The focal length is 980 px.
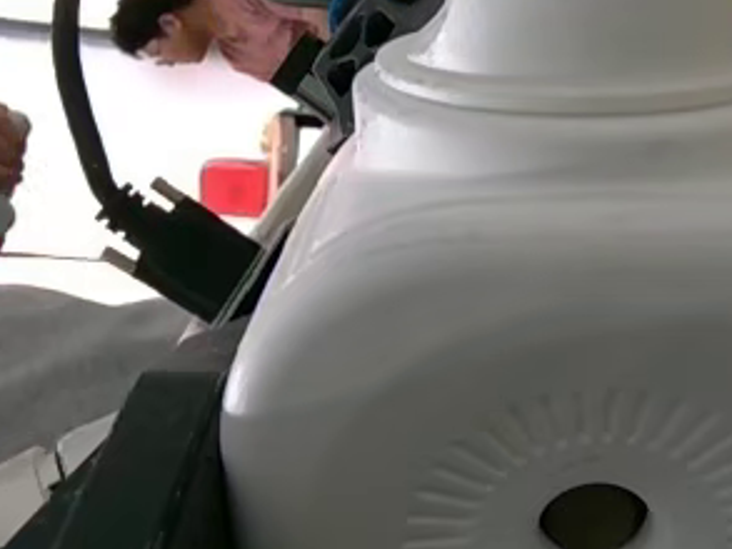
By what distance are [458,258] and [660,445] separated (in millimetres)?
20

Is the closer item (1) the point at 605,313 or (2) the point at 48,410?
(1) the point at 605,313

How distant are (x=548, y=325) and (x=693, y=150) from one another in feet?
0.05

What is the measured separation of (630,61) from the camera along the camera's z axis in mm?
66

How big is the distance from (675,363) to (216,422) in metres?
0.03

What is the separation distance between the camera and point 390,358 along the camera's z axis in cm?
6.6

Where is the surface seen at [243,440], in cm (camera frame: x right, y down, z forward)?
(-0.8, 1.2, 7.0)

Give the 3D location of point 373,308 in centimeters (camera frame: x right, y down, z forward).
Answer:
(0.1, 0.2, 6.5)

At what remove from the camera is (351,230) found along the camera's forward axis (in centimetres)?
6.8

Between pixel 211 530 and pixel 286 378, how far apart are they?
0.01 metres

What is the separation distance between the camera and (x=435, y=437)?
6.9 centimetres

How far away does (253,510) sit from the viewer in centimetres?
7.3

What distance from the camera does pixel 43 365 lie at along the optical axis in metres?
0.85

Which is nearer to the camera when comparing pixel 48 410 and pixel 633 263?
pixel 633 263

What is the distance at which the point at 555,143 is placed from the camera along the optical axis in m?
0.07

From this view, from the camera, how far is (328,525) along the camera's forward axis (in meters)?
0.07

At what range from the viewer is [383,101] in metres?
0.07

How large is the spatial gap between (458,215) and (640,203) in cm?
1.3

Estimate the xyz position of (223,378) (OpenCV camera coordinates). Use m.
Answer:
(-0.011, 0.008, 0.080)
